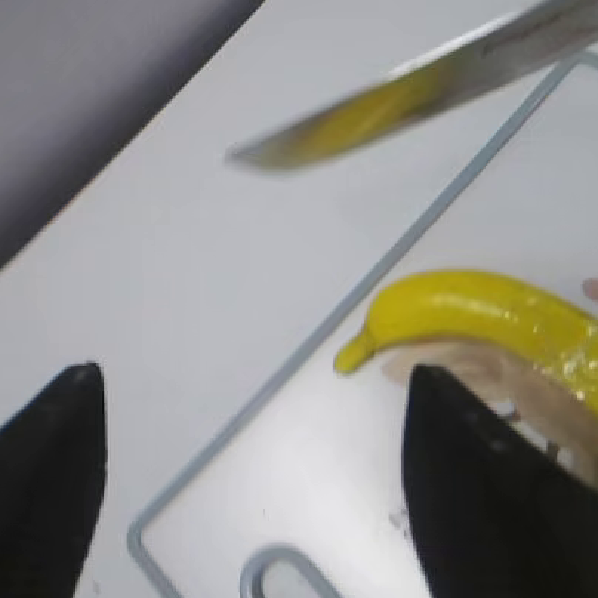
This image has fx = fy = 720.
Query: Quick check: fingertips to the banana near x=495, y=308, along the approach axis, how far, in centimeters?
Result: 20.0cm.
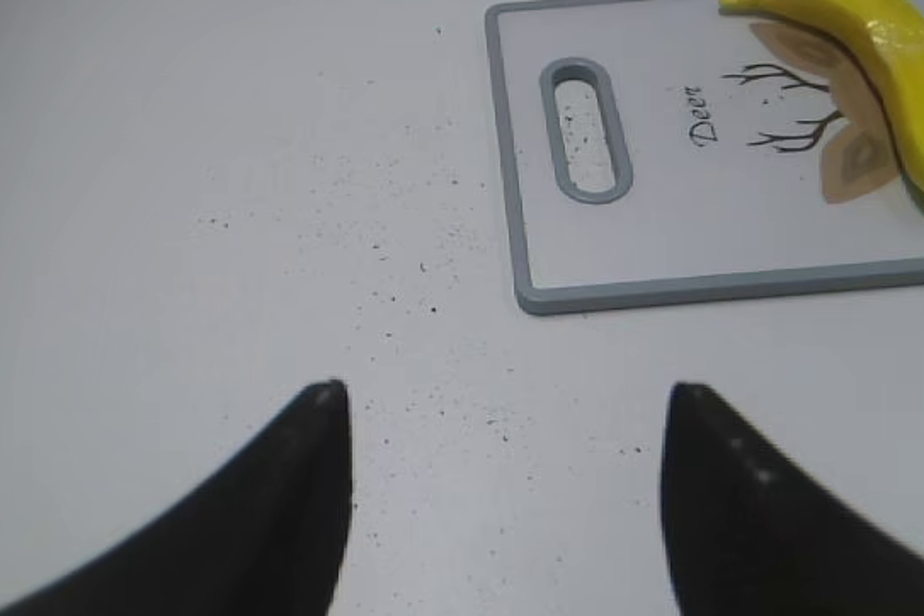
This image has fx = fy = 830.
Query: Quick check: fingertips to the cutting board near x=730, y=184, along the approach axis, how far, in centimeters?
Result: 30.5cm.
